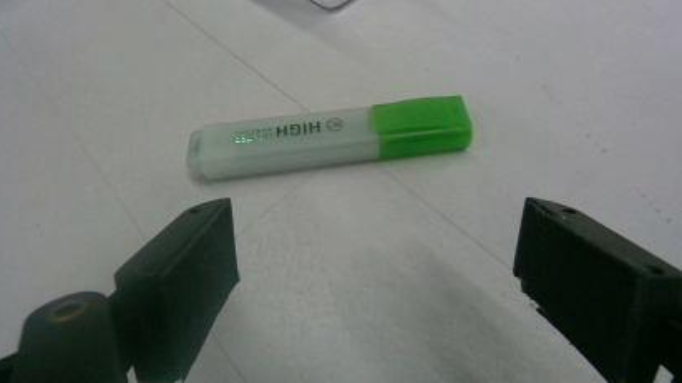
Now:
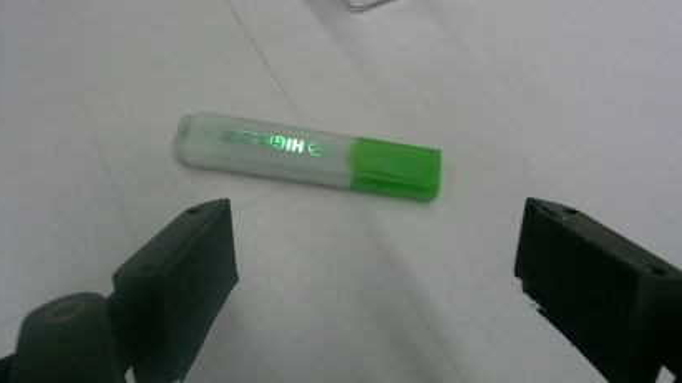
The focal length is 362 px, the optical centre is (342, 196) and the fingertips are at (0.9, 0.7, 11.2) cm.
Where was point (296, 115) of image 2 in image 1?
[304, 109]
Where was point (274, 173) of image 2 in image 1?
[298, 161]
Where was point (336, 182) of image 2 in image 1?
[364, 153]
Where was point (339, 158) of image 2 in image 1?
[360, 126]
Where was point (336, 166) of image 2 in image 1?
[359, 135]
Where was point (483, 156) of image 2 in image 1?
[502, 95]
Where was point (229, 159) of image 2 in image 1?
[249, 159]
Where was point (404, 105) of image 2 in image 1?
[406, 73]
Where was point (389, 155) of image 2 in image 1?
[409, 110]
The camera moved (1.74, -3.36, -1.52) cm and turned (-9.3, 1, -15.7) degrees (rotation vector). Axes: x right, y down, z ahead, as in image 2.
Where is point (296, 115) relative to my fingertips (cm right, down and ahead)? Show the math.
Same point in image 1: (304, 109)
Lens distortion: small
Corrected for the turn = (304, 109) rotated by (9.3, -1, 15.7) degrees = (330, 36)
Shift in y = 36 - 115 = -79 px
Pixels from centre = 36 - 196 = -160 px
Depth = (focal length · move down - pixels from centre · move ahead) / shift = (362 · (-3.36) - (-160) · (-1.52)) / (-79) = (-1216.32 - 243.2) / (-79) = -1459.52 / (-79) = 18.5 cm
Right of the camera = (x - centre x) · depth / focal length = (296 - 342) · 18.5 / 362 = -2.4 cm
Down from the camera = (y - centre y) · depth / focal length = (115 - 196) · 18.5 / 362 = -4.1 cm
From the fingertips = (right, down, depth) - fingertips = (-2.4, -4.1, 18.5) - (0.9, 0.7, 11.2) = (-3.3, -4.8, 7.3) cm
Between the fingers? no
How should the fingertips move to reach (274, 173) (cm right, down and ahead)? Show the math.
Same point in image 1: (298, 161)
Lens distortion: small
Corrected for the turn = (298, 161) rotated by (9.3, -1, 15.7) degrees = (310, 89)
Shift in y = 89 - 173 = -84 px
Pixels from centre = 89 - 196 = -107 px
Depth = (focal length · move down - pixels from centre · move ahead) / shift = (362 · (-3.36) - (-107) · (-1.52)) / (-84) = (-1216.32 - 162.64) / (-84) = -1378.96 / (-84) = 16.4 cm
Right of the camera = (x - centre x) · depth / focal length = (274 - 342) · 16.4 / 362 = -3.1 cm
Down from the camera = (y - centre y) · depth / focal length = (173 - 196) · 16.4 / 362 = -1.0 cm
From the fingertips = (right, down, depth) - fingertips = (-3.1, -1.0, 16.4) - (0.9, 0.7, 11.2) = (-4.0, -1.7, 5.2) cm
Between the fingers? no
